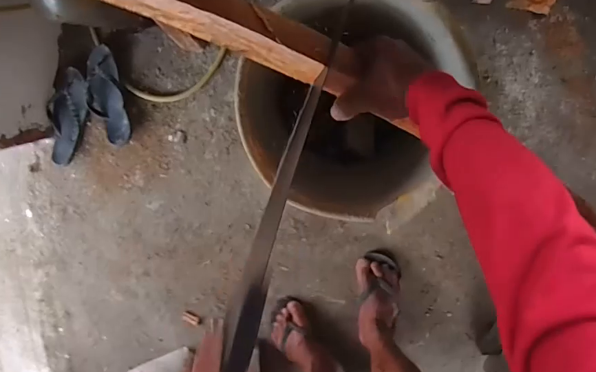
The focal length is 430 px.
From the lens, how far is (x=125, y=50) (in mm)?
898

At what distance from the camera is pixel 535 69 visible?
2.764 ft

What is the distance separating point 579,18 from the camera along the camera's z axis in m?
0.800

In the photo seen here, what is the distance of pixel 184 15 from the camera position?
1.202ft

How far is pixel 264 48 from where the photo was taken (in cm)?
38.8

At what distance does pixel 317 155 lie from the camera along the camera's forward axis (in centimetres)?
74.8

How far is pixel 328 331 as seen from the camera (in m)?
1.005

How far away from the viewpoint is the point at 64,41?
2.897 ft

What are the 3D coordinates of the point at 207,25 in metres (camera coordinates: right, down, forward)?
(-0.086, -0.152, 0.374)

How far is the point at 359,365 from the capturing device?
1.003m
